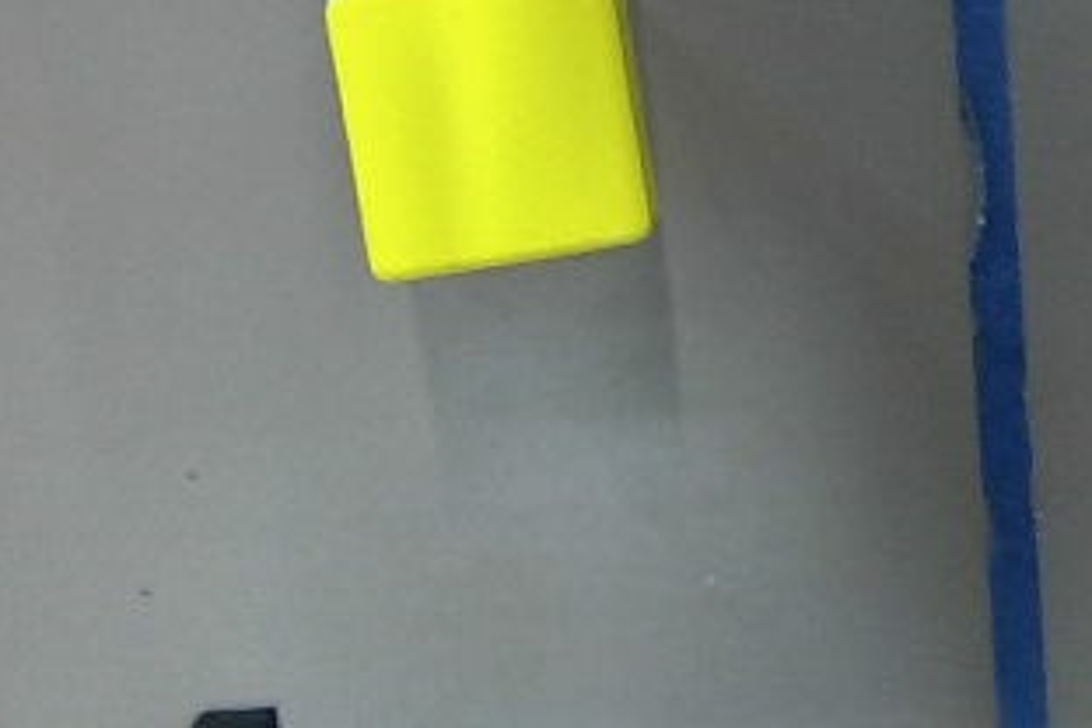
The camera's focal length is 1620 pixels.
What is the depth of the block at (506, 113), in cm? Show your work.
True span ~ 5.0 cm
Opposite edges: (347, 142), (636, 91)
Apparent span = sqrt((636 - 347)**2 + (142 - 91)**2) = 293 px
Distance = focal length * true span / apparent span = 1620 * 5.0 / 293 = 27.6 cm
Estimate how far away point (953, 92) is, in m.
0.317
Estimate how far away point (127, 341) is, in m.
0.331
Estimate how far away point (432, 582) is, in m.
0.330
